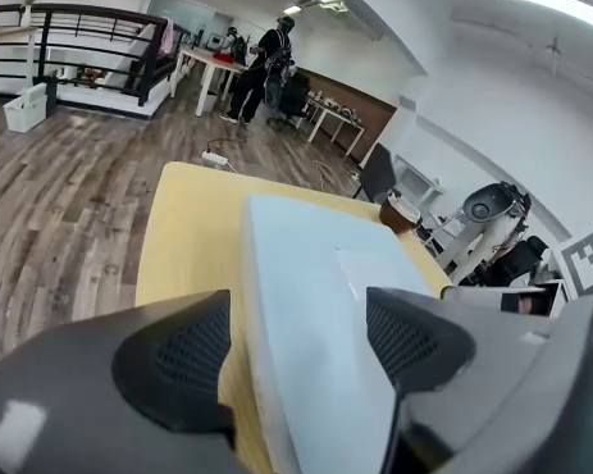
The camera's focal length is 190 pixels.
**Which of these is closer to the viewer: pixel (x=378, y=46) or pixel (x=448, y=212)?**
Pixel (x=448, y=212).

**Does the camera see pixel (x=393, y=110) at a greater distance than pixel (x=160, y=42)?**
Yep.

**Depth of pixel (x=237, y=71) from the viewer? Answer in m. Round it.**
Approx. 1.9 metres.

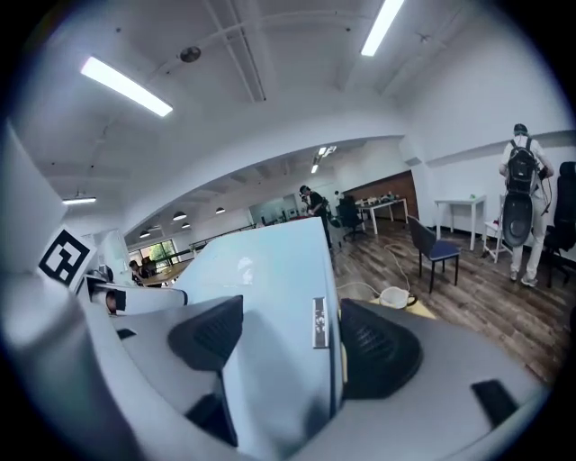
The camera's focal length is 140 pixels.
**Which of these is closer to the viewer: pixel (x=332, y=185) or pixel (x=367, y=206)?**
Pixel (x=367, y=206).

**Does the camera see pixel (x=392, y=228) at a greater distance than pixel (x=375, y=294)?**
Yep.

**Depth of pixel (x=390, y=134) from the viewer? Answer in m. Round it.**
Approx. 2.1 metres.

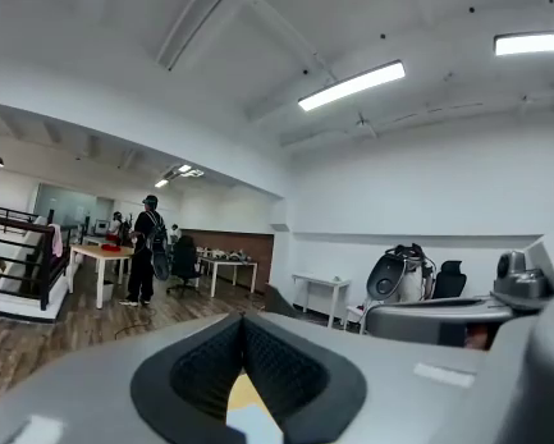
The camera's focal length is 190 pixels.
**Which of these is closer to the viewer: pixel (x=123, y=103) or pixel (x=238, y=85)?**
Pixel (x=123, y=103).

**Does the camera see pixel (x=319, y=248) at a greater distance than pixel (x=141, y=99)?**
Yep.

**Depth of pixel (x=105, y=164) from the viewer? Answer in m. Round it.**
Approx. 4.6 metres.

